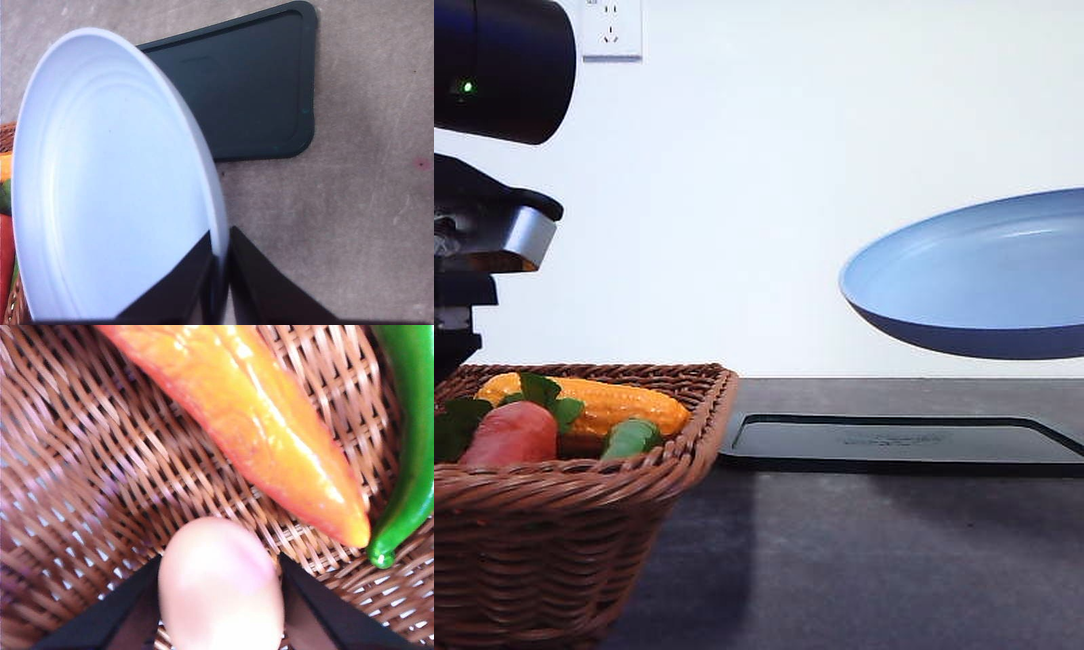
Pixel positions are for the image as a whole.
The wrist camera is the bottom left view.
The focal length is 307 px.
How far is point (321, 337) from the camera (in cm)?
10.8
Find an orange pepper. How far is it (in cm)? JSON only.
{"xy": [258, 426], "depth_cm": 9.0}
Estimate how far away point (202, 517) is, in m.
0.11
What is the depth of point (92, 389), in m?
0.11
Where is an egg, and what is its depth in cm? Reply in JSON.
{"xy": [220, 590], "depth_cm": 9.1}
